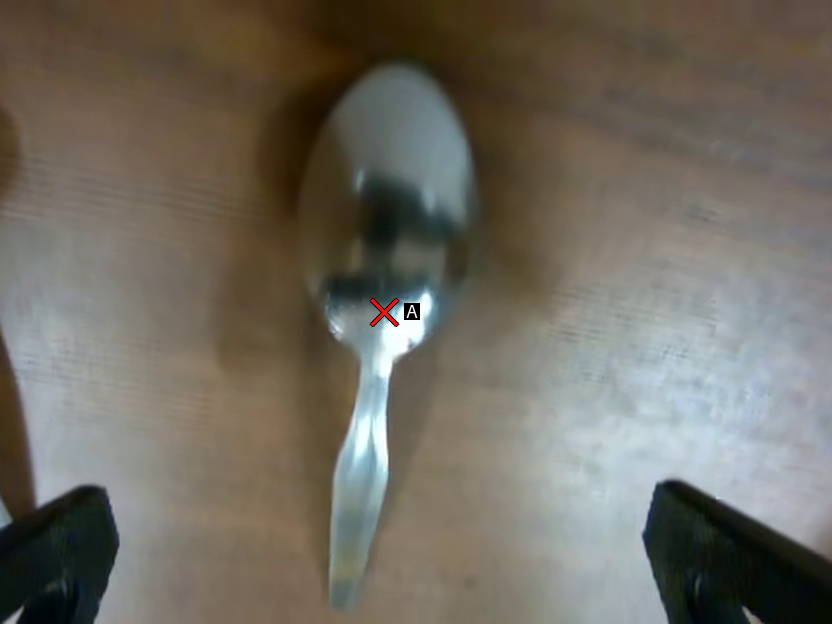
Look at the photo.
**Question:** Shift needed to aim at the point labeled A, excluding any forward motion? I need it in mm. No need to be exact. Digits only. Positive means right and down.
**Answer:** +1, -35

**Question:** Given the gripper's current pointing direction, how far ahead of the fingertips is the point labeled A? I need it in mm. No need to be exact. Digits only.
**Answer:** 6

